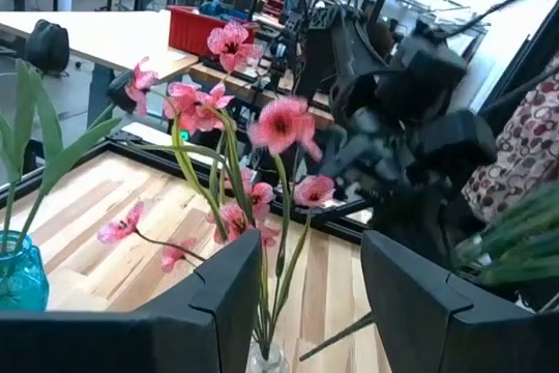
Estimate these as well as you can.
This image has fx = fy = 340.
- gripper tip distance to the small teal vase: 36.3 cm
- fingertip distance (the leaf located at (0, 125)): 36.7 cm
